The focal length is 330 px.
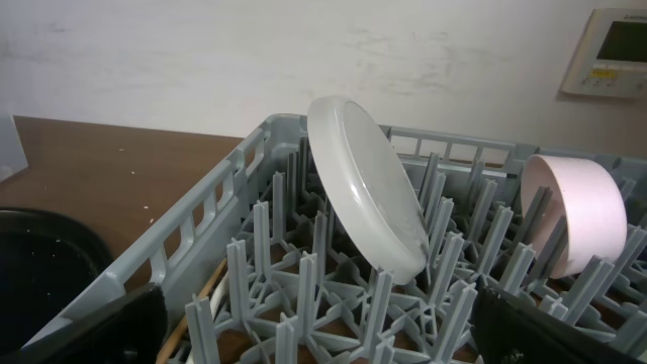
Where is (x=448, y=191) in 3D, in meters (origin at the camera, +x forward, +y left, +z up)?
(0.461, -0.180, -0.014)

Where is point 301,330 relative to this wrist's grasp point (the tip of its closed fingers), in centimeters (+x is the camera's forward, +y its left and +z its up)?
(16.1, 1.5, -8.1)

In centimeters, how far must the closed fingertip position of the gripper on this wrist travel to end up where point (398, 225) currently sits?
17.8

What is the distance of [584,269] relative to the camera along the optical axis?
9.90 inches

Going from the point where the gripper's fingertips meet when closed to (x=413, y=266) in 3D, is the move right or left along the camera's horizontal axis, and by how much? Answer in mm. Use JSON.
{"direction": "right", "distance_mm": 73}

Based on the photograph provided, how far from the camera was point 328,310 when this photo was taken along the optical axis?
0.899 feet

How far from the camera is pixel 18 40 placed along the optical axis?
592 mm

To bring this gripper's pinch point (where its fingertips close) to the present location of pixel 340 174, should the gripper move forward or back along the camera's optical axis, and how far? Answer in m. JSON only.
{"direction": "forward", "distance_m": 0.133}

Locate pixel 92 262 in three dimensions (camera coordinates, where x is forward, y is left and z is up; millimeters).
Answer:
(327, 230, -81)

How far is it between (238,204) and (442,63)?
0.415m

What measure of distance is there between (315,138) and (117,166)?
0.417 metres

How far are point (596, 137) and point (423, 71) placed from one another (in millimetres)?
333

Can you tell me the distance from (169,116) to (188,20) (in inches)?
7.18

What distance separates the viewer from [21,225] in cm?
36.0

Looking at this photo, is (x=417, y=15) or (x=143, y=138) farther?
(x=143, y=138)

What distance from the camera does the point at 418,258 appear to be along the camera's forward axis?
0.871 ft

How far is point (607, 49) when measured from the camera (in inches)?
19.61

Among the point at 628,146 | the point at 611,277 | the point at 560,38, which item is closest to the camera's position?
the point at 611,277

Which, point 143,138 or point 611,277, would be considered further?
point 143,138

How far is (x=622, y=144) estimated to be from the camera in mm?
575

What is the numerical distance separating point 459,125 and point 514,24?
0.572ft

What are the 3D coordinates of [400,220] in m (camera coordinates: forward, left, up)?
(0.276, -0.067, -0.033)

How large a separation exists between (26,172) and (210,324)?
0.476 metres

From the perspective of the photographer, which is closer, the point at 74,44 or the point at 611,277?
the point at 611,277

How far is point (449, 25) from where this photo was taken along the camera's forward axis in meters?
0.519

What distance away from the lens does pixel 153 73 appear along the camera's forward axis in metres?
0.597

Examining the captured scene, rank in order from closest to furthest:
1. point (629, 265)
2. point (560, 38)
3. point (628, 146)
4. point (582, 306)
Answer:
point (582, 306) → point (629, 265) → point (560, 38) → point (628, 146)
